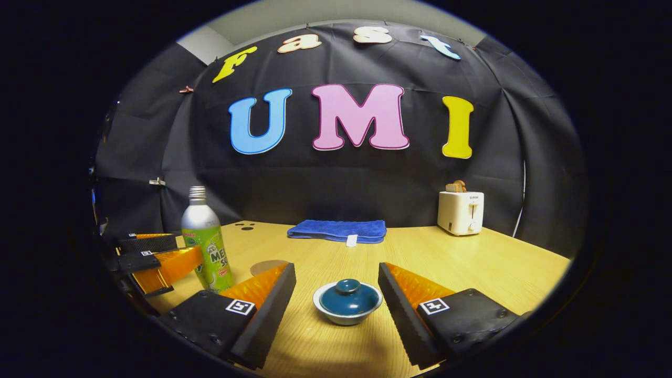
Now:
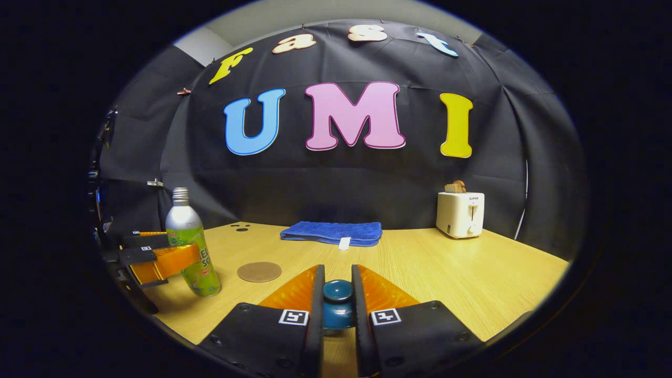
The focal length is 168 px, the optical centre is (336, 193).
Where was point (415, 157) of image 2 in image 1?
[417, 158]
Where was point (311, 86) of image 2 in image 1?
[317, 87]
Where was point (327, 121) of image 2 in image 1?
[334, 122]
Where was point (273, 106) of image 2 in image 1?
[280, 106]
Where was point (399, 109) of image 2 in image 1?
[404, 111]
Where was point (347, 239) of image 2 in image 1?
[354, 237]
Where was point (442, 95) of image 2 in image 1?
[444, 98]
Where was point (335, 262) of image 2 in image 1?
[345, 259]
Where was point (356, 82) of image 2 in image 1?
[362, 84]
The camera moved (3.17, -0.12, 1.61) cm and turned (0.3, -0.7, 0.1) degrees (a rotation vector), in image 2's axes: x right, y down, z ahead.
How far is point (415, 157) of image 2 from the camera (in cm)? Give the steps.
Match in image 1: (417, 158)
Lens distortion: too large to triangulate
Depth by eye: about 59.2 cm
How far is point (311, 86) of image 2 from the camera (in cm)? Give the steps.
Match in image 1: (317, 87)
Lens distortion: too large to triangulate
Depth by eye: about 55.5 cm
